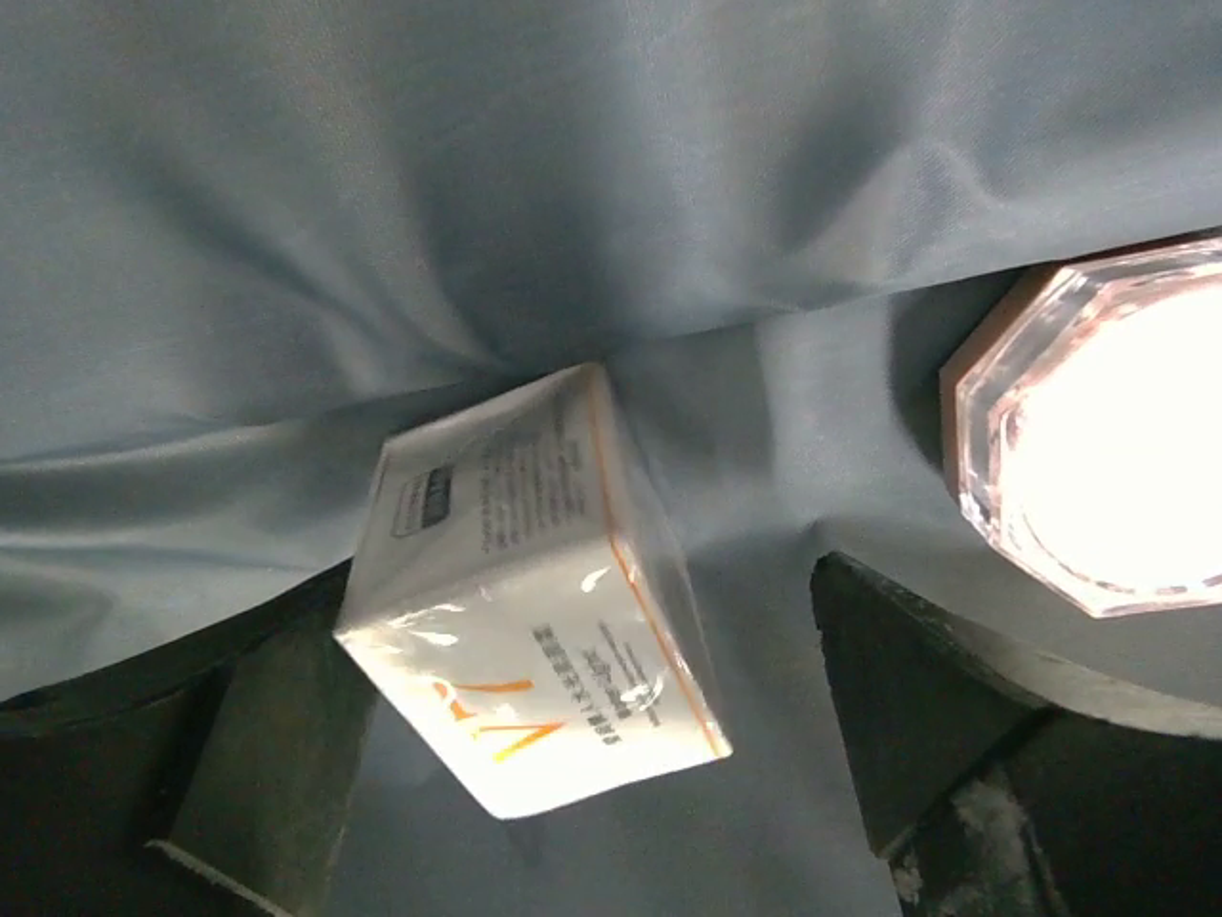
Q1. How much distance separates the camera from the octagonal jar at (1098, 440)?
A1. approximately 0.125 meters

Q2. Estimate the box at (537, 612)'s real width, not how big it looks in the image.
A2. approximately 0.043 meters

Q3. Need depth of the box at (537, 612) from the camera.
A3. approximately 0.102 meters

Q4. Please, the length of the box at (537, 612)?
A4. approximately 0.069 meters

